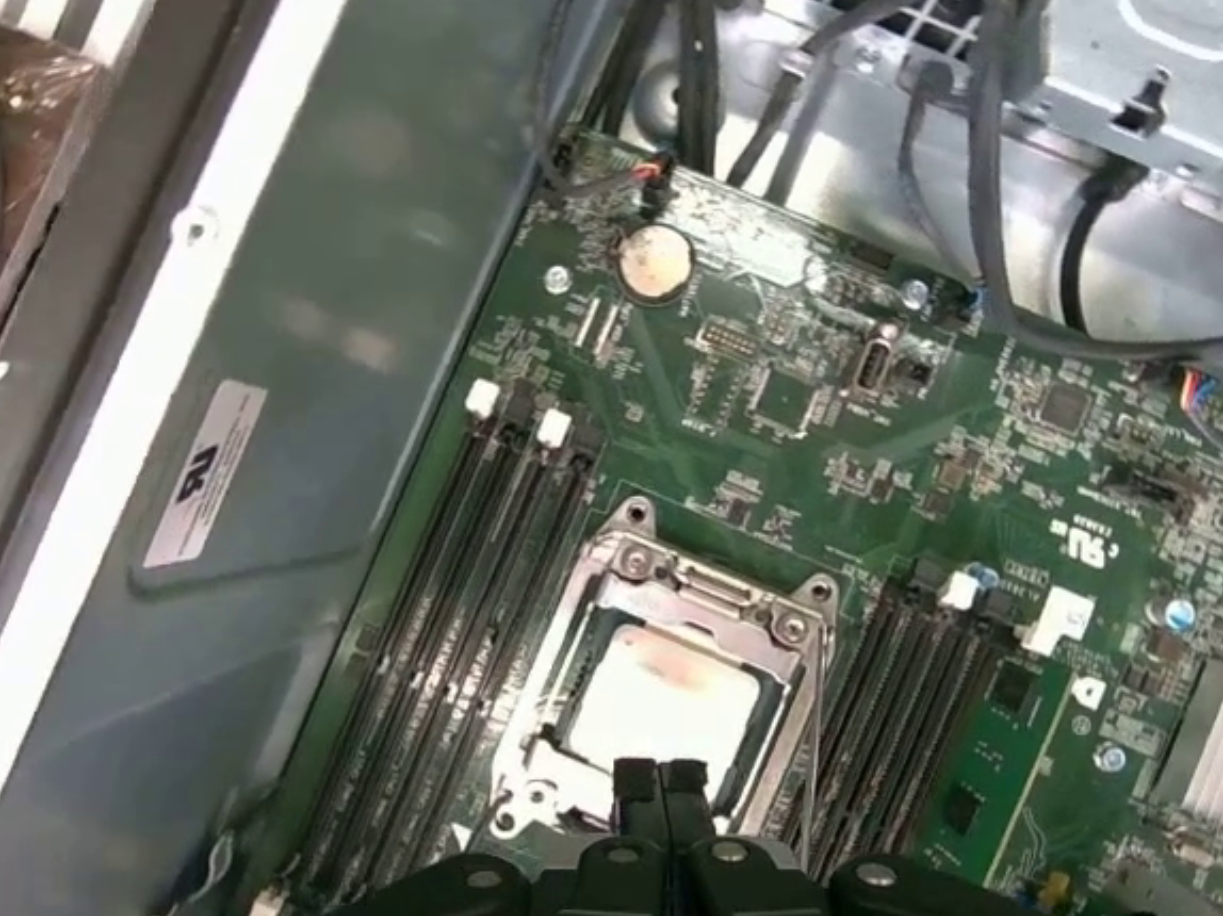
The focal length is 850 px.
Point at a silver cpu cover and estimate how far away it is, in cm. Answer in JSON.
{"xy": [672, 659], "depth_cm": 22.8}
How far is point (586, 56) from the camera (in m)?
0.239
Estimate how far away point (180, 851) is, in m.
0.195
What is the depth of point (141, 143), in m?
0.089
